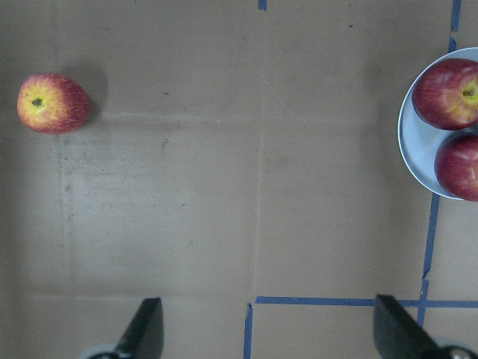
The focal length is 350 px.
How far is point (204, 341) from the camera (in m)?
0.48
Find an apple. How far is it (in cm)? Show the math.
Position in the image: (52, 102)
Opposite edges: (53, 73), (53, 134)
Span in pixels = 134 - 73 = 61 px
Real span ≈ 6.5 cm
Depth = focal length × real span / span in pixels = 350 × 6.5 / 61 = 37.3 cm
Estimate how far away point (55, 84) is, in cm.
36.6
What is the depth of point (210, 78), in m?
0.42
